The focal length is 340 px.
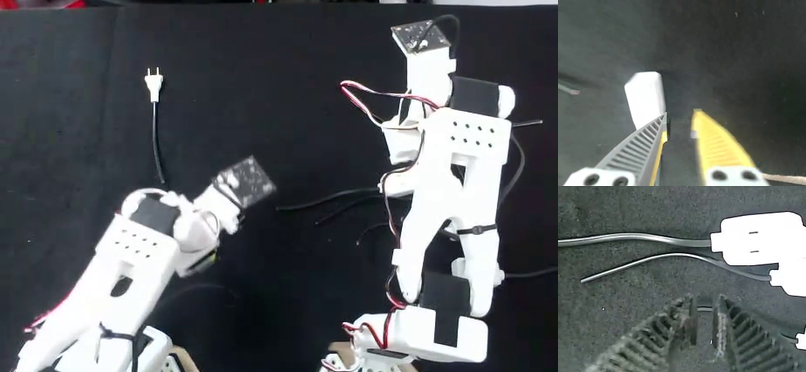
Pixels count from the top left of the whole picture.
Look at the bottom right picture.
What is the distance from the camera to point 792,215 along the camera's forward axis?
0.710 ft

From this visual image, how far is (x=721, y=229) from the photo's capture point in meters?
0.236

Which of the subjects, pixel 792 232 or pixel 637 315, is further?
pixel 637 315

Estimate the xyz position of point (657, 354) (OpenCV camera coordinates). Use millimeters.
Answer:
(-7, 22, 104)

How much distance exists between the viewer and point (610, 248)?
24.6cm

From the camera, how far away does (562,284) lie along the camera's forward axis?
10.08 inches

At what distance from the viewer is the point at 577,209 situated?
24.0cm

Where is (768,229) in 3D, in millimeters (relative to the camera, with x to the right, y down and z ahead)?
(55, -32, 213)

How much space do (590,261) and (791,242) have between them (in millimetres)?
138

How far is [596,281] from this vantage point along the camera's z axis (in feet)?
0.831

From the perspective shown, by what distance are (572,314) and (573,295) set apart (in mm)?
14

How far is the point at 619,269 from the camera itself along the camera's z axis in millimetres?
249

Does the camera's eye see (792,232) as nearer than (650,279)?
Yes

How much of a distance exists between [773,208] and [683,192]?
2.44 inches

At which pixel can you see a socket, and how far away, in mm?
(759,235), 214 mm

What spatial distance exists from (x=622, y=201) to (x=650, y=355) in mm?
155

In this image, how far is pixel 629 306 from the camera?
25.6 centimetres
